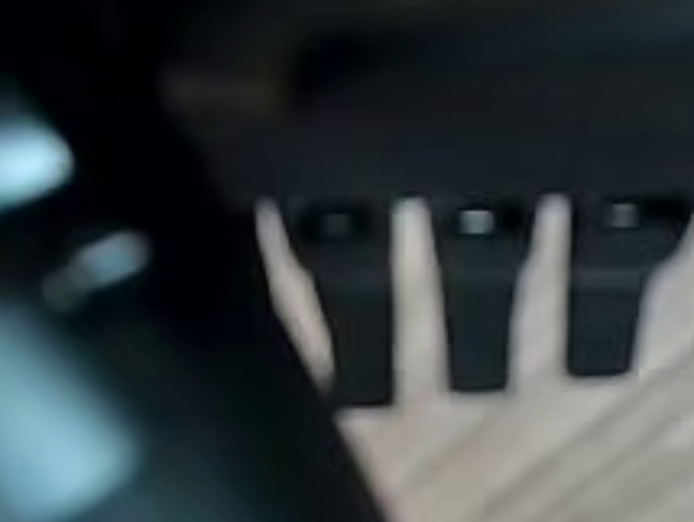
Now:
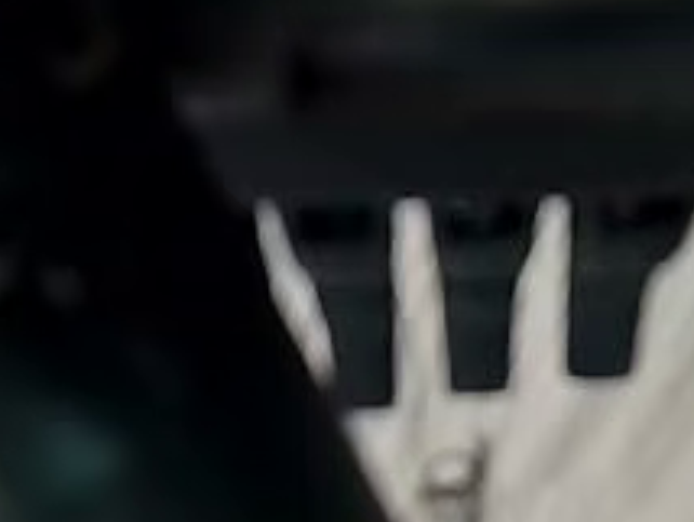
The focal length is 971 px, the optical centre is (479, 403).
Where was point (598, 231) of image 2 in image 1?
on the gripper
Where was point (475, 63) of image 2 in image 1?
on the gripper
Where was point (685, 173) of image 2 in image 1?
on the gripper
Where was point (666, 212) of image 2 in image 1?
on the gripper
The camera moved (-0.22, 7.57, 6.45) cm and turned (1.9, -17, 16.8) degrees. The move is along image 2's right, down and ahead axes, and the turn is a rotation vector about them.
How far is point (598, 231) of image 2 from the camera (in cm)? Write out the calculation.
Match in image 1: it moves with the camera, so can't triangulate
Depth ≈ 13.0 cm
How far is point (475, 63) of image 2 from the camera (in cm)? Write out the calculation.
Match in image 1: it moves with the camera, so can't triangulate
Depth ≈ 5.9 cm
